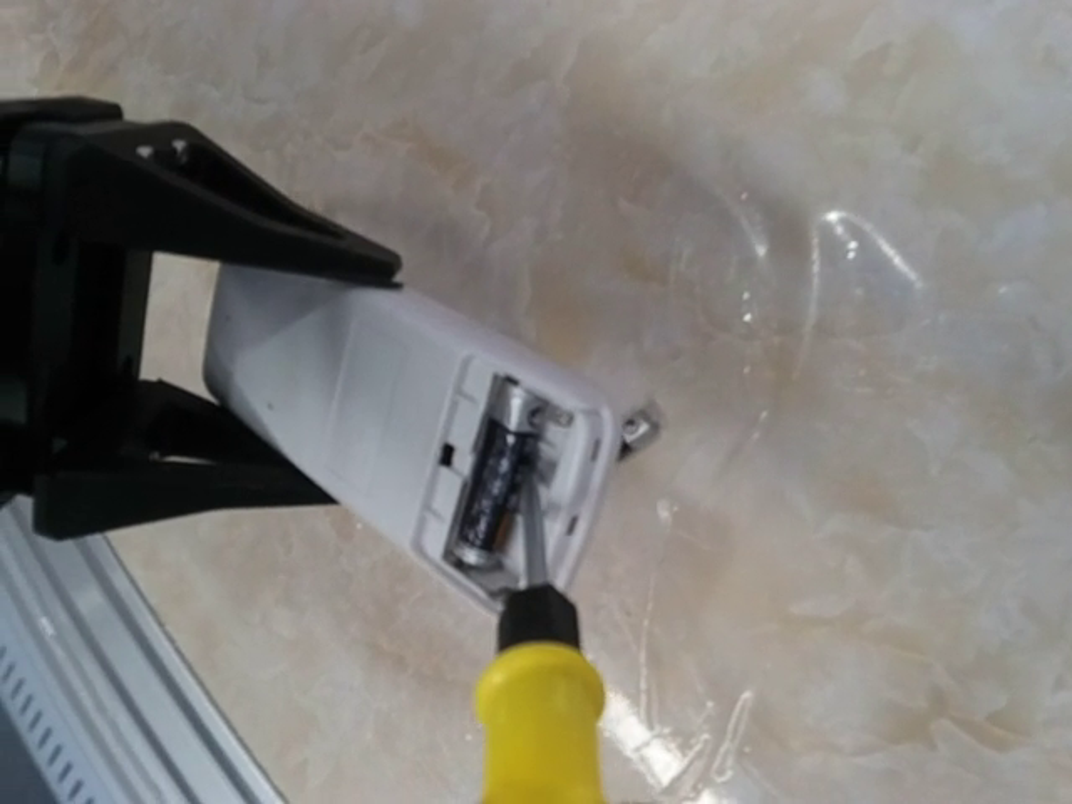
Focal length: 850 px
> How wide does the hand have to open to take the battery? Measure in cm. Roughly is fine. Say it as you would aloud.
one centimetre
